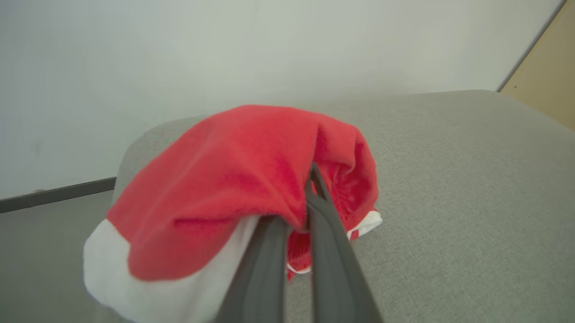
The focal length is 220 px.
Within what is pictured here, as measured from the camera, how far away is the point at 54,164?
57.2 cm

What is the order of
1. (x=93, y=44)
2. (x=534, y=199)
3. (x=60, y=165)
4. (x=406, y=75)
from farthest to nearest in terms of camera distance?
1. (x=406, y=75)
2. (x=60, y=165)
3. (x=93, y=44)
4. (x=534, y=199)

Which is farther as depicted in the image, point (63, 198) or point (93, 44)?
point (63, 198)

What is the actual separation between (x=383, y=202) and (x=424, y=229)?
5.0cm

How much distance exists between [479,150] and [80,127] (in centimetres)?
84.5

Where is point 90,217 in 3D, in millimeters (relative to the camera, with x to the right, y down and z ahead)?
(-470, 137, 515)

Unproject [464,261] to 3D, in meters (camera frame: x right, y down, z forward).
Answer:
(0.183, 0.105, 0.222)

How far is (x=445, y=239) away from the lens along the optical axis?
0.24 m

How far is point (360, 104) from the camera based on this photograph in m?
0.41

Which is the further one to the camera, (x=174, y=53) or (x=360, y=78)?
(x=360, y=78)

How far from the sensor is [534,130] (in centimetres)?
42.0

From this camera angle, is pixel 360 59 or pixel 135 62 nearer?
pixel 135 62

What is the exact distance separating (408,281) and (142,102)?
2.047 feet

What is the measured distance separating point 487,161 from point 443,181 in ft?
0.38

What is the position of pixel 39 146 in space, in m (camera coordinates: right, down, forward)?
(-0.621, -0.034, 0.525)

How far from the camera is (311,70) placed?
600mm

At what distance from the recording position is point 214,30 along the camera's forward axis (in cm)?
45.9

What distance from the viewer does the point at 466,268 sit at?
21.8 centimetres

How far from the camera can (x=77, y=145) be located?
0.56 meters

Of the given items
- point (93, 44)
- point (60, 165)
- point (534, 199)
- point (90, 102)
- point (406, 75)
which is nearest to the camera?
point (534, 199)

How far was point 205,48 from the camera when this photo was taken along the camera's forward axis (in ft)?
1.58

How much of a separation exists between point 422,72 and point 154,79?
30.72 inches

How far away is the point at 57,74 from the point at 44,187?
38.1 cm
